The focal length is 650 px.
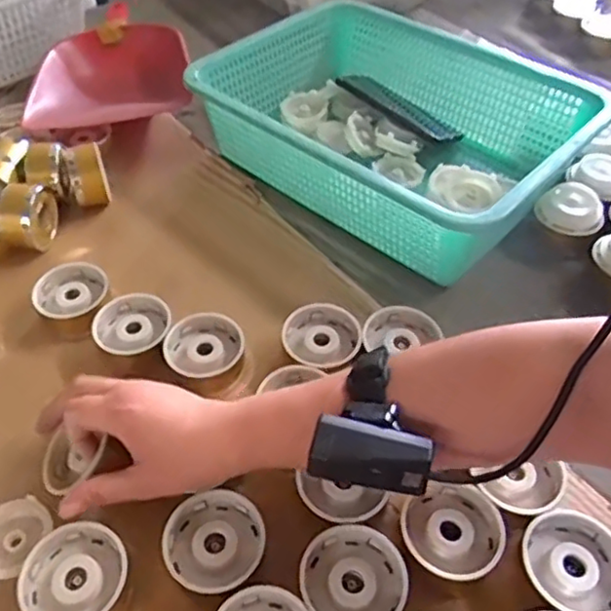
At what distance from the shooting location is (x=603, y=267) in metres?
0.608

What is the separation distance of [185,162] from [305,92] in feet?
0.558

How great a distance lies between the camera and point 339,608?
42.5 cm

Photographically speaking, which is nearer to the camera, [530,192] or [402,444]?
[402,444]

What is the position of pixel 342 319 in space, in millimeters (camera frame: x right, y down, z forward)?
(33, 12, 580)

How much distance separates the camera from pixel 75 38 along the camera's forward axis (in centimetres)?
83.5

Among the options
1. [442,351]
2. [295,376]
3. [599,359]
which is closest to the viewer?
[599,359]

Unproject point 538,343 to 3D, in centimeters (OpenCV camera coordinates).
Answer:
(13.9, 2.2, 39.6)

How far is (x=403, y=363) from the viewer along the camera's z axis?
1.394 ft

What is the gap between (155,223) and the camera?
0.695m

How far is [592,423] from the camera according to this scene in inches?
14.64

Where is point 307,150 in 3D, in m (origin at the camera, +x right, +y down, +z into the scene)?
(0.002, -0.149, 0.613)

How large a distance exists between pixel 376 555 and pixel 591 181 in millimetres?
436

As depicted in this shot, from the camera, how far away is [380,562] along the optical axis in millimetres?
455

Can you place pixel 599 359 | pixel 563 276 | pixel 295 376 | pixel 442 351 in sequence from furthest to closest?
1. pixel 563 276
2. pixel 295 376
3. pixel 442 351
4. pixel 599 359

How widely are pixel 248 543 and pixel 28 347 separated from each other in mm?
271

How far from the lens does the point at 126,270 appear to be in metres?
0.649

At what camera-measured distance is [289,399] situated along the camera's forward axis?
44.2 centimetres

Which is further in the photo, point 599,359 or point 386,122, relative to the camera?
point 386,122

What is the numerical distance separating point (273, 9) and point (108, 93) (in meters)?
0.286

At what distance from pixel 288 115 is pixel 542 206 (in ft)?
1.026

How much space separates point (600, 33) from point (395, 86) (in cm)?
29.2

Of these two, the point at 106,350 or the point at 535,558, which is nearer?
the point at 535,558
